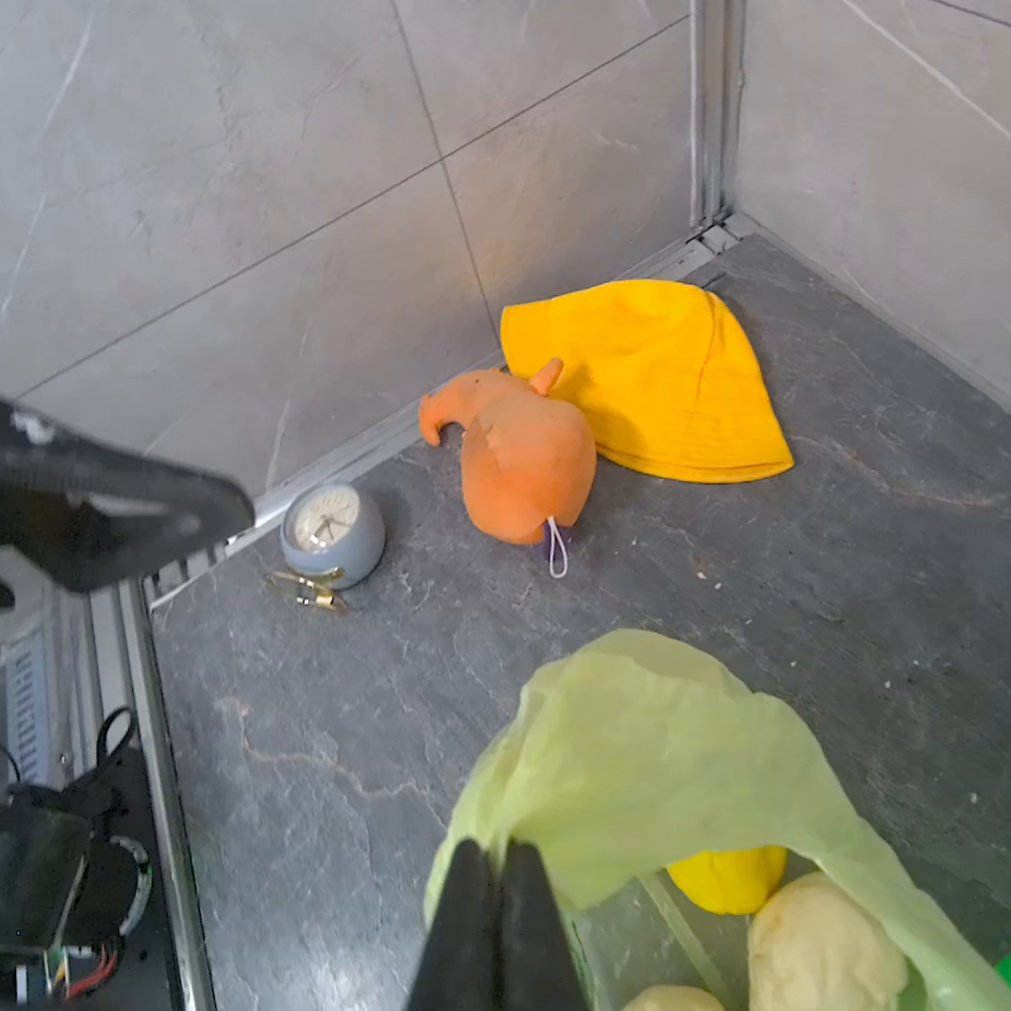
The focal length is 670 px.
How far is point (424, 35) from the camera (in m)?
0.510
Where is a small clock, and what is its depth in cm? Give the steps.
Location: (333, 523)
Opposite edges: (286, 512), (380, 552)
Apparent size = √((380 - 286)² + (552 - 512)²) = 102 px
Actual size ≈ 8.6 cm
Distance = focal length × actual size / apparent size = 670 × 8.6 / 102 = 56.5 cm
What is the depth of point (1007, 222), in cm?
47.2
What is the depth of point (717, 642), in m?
0.487
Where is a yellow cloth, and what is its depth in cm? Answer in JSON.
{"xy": [647, 339], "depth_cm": 61.4}
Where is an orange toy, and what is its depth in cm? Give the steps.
Location: (527, 434)
Opposite edges: (462, 475), (586, 421)
Apparent size = √((586 - 462)² + (475 - 421)²) = 135 px
Actual size ≈ 10.4 cm
Distance = focal length × actual size / apparent size = 670 × 10.4 / 135 = 51.6 cm
